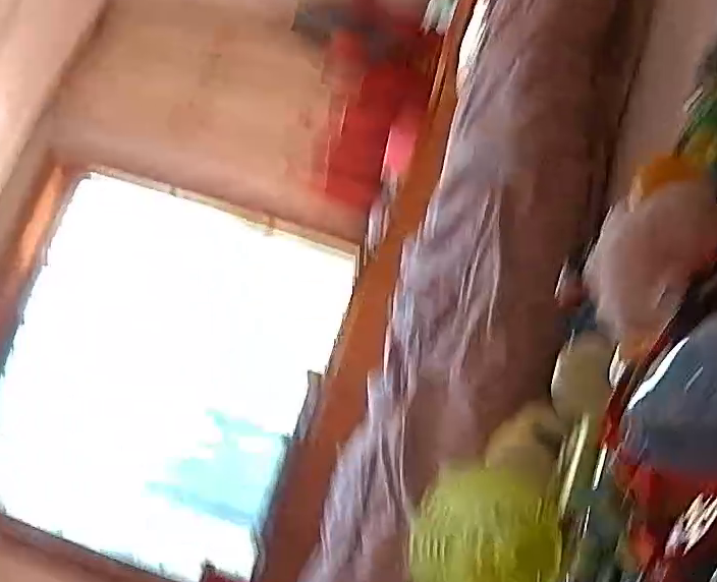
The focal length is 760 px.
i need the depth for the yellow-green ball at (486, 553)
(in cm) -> 26.2
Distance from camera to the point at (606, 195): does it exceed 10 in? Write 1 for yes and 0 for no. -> 1
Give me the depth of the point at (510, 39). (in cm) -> 72.9
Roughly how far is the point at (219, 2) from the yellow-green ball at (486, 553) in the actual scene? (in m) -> 3.316
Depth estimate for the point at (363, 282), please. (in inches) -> 113.2
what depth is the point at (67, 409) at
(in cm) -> 307.6
